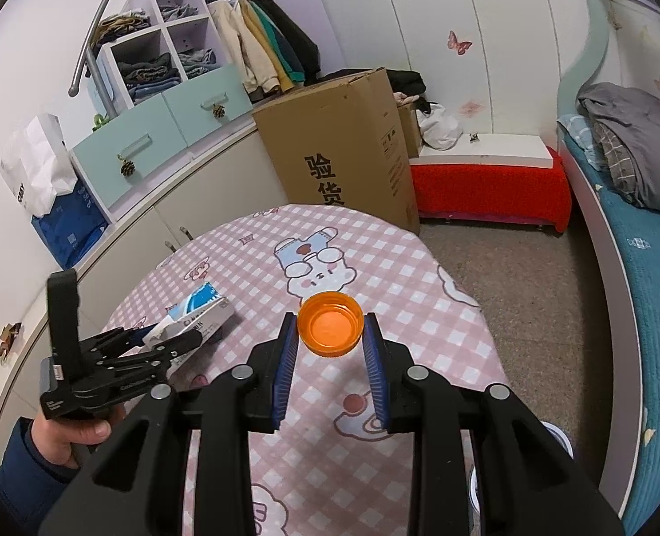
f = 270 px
Which of the table at 373,263 and the orange bottle cap at 330,323 is the camera farther from?
Answer: Of the table at 373,263 and the orange bottle cap at 330,323, the one sitting further away is the table.
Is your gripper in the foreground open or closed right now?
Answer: It is partly open, with a gap between its two fingertips.
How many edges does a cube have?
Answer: Twelve edges
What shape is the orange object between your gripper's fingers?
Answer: Round, like a disc
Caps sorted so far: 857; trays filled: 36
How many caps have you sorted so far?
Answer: I have sorted 857 caps so far.
Which one's further back, the surface at 408,116 or the surface at 133,197?
Answer: Of the surface at 408,116 and the surface at 133,197, the one with the larger depth is the surface at 408,116.
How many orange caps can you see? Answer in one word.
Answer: One
